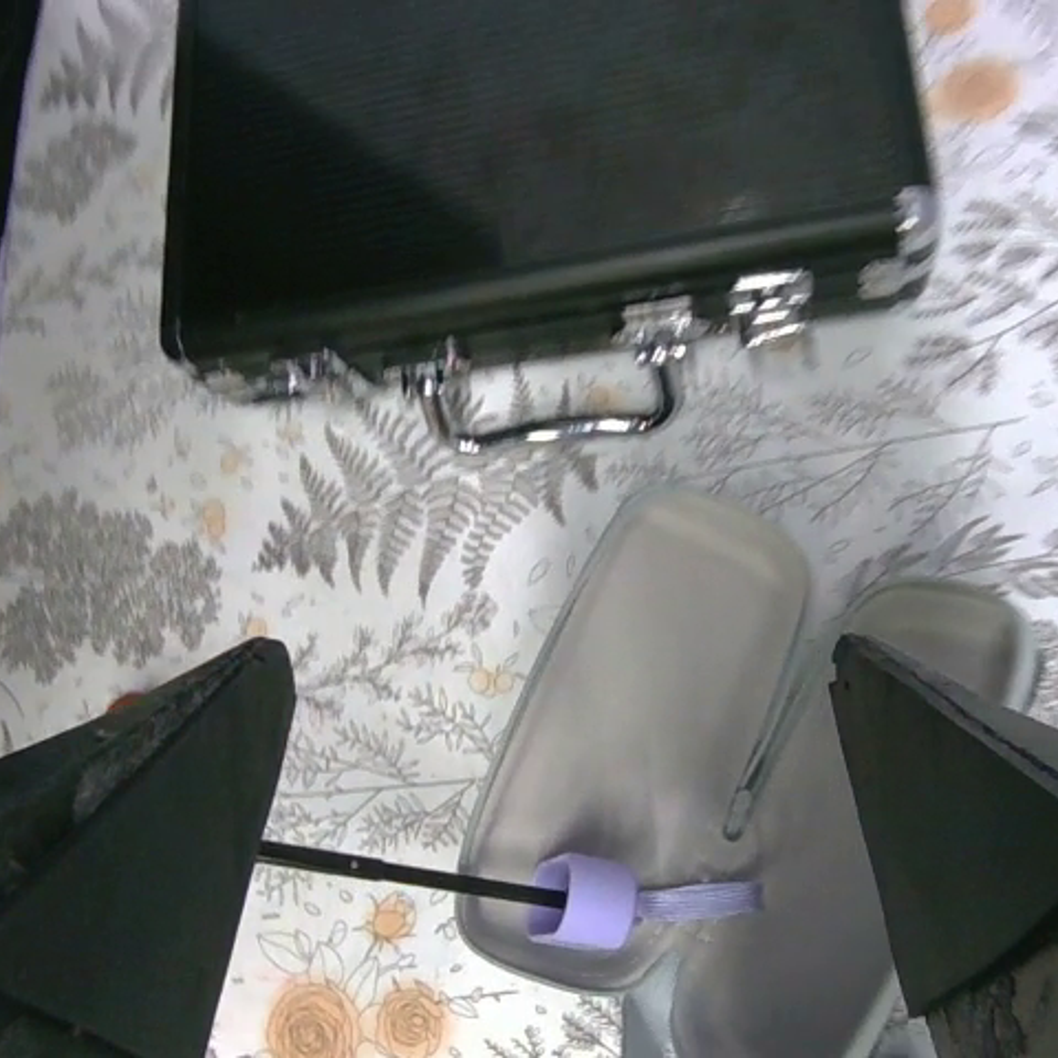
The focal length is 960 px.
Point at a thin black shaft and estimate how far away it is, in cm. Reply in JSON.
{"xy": [408, 876], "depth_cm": 30.5}
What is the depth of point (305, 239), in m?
0.37
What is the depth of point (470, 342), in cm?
37.2
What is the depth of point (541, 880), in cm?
32.0
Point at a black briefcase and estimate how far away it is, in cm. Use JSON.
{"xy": [499, 181], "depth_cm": 35.2}
